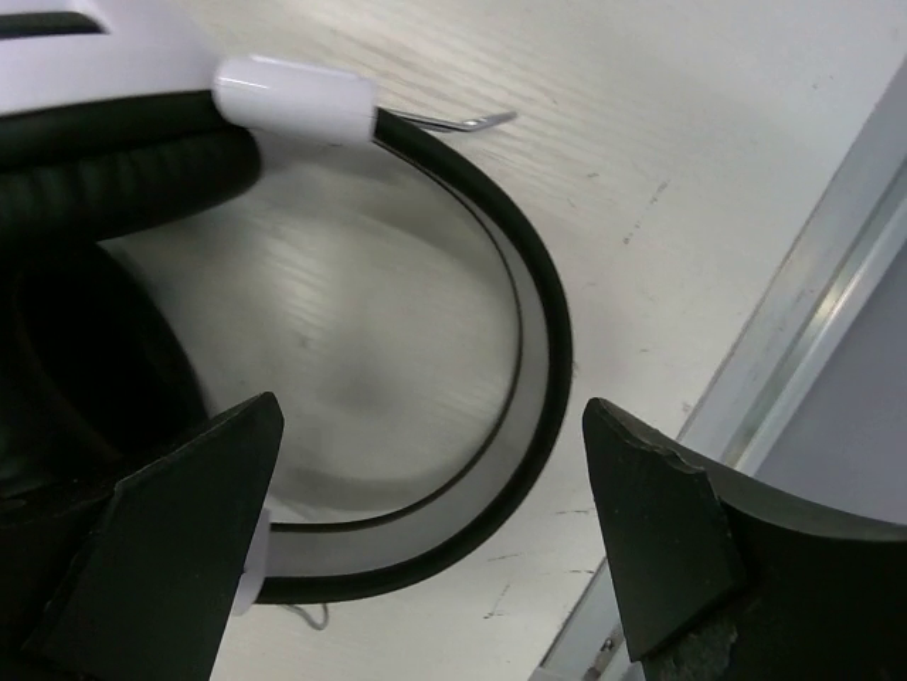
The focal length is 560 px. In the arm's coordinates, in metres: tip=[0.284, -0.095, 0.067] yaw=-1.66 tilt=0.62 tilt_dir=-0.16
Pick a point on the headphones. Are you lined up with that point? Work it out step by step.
Headphones: at (128, 119)
Spot straight below the gripper: (428, 354)
Error right in the image: about -0.060 m
Error up in the image: about 0.070 m
Image right, in the arm's axes = (cos(yaw), sin(yaw)) = (cos(-1.66), sin(-1.66)) = (-0.089, -0.996)
Image up, in the arm's axes = (-sin(yaw), cos(yaw)) = (0.996, -0.089)
Move = error right * image right + error up * image up = -0.060 * (-0.089, -0.996) + 0.070 * (0.996, -0.089) = (0.075, 0.054) m
Goal = tip + move = (0.284, -0.095) + (0.075, 0.054) = (0.359, -0.041) m
Distance to move = sqrt(0.075^2 + 0.054^2) = 0.092 m
Lined up (within 0.02 m)? 0.092 >= 0.02, so no
